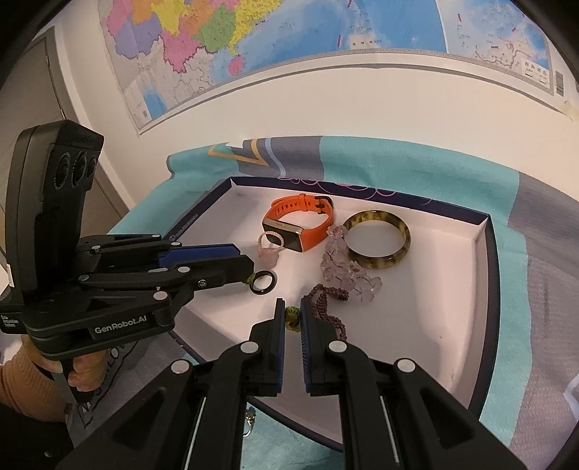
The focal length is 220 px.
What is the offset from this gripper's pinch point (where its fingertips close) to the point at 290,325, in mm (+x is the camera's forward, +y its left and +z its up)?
(3, 1, -10)

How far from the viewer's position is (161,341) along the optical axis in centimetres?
16.5

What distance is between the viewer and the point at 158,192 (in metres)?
0.418

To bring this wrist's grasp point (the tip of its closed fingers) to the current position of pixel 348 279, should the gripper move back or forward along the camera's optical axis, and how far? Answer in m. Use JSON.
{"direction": "forward", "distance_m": 0.019}

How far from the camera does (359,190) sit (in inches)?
7.54

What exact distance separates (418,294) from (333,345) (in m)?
0.096

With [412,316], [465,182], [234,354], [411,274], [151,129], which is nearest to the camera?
[234,354]

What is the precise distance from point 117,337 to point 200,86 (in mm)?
406

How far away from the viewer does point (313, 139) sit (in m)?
0.266

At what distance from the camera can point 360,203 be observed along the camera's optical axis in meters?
0.199

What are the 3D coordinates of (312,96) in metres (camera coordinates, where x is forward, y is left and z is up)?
(0.231, -0.027, 0.194)

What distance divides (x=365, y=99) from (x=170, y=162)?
47.4 centimetres

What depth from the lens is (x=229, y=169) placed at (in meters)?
0.385

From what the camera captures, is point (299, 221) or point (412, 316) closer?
point (412, 316)

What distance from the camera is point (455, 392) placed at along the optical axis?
8.5 cm

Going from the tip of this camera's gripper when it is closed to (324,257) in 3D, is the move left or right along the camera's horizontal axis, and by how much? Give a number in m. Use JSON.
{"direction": "right", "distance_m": 0.026}

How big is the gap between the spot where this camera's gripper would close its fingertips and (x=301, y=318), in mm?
27

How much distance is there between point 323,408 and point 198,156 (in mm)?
467

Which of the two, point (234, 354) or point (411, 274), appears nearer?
point (234, 354)

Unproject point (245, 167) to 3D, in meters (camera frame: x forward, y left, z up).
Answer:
(0.363, 0.079, 0.144)

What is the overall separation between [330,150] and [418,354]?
241mm

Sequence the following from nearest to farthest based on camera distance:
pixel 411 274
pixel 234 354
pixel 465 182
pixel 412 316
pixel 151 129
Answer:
pixel 234 354, pixel 412 316, pixel 411 274, pixel 465 182, pixel 151 129

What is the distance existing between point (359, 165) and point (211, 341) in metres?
0.244

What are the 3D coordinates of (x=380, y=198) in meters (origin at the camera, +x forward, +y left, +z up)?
(0.184, -0.081, 0.046)

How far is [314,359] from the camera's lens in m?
0.074

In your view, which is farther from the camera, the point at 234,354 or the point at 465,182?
the point at 465,182

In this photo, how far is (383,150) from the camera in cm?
22.1
